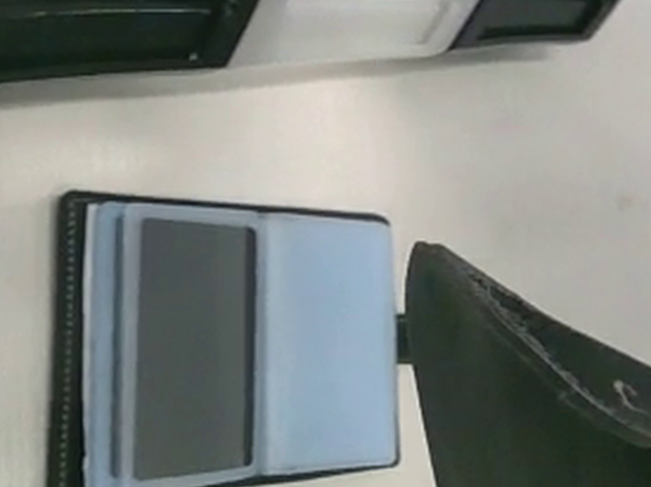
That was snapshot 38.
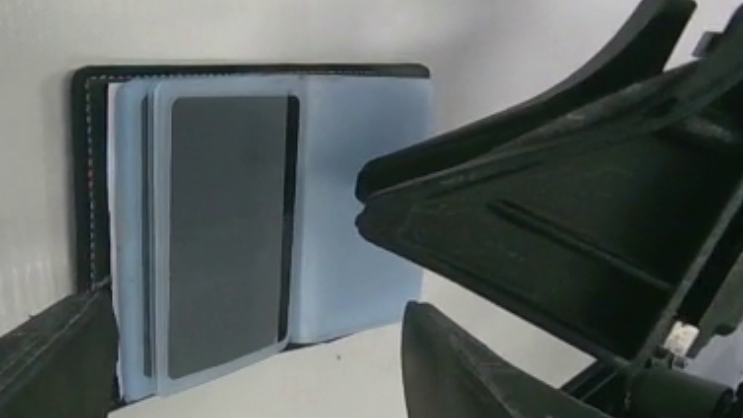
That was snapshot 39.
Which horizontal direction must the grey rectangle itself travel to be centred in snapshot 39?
right
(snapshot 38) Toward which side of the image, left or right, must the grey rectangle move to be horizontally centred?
right
